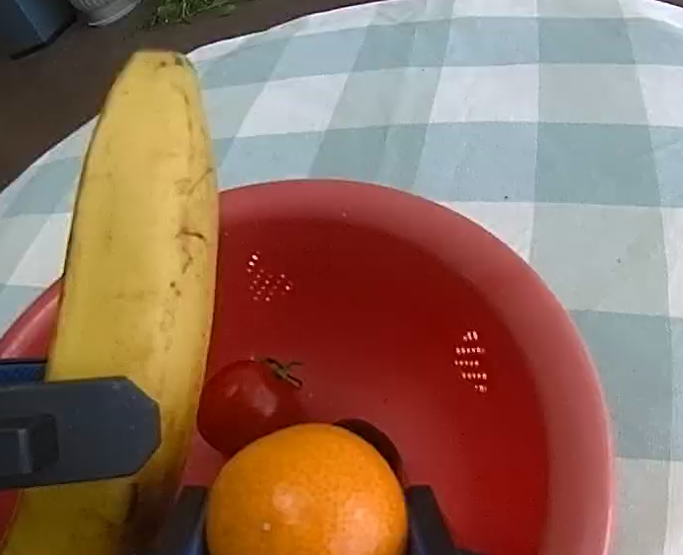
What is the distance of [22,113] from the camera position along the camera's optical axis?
1.778 meters

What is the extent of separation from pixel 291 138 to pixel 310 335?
0.141 meters

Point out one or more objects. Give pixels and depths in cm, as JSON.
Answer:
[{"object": "red bowl", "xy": [549, 356], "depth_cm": 13.0}]

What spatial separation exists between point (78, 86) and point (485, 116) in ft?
5.901

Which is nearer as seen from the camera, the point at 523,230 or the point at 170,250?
the point at 170,250

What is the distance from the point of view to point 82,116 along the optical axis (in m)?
1.575

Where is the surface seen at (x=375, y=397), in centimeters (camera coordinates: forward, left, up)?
(19.2, -1.1, -3.9)

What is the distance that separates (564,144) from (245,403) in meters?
0.178

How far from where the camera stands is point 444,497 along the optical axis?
0.164 metres

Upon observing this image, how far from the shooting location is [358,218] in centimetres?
18.0

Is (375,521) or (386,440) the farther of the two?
(386,440)

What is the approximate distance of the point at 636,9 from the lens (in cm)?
31.5

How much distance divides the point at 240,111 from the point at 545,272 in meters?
0.208

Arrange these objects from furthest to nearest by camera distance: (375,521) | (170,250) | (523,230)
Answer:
(523,230)
(170,250)
(375,521)

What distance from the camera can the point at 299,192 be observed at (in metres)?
0.192

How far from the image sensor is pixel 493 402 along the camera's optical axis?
6.09 inches

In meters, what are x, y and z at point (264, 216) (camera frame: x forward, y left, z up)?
(0.195, 0.025, 0.020)

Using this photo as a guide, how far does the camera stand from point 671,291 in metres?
0.192
